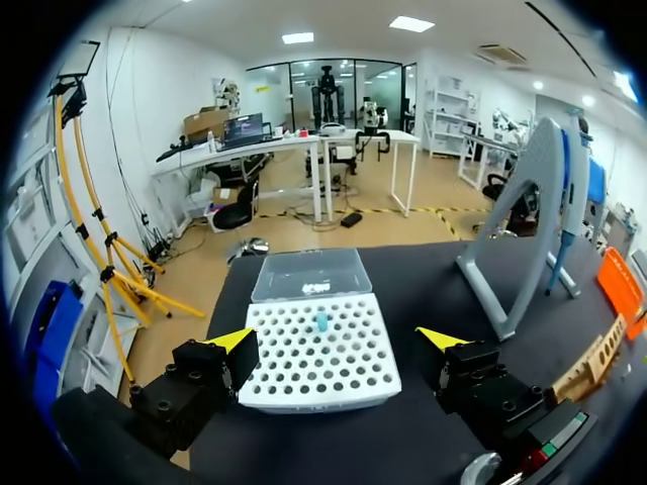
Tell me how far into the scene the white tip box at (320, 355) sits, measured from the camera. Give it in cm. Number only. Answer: 16.3
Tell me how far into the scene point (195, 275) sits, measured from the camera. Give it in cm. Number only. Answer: 143.0
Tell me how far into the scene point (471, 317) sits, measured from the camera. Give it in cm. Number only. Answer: 24.9
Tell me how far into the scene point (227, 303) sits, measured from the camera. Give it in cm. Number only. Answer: 28.7
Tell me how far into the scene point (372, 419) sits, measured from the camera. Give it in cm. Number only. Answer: 16.6
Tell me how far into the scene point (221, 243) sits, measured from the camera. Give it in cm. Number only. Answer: 173.3
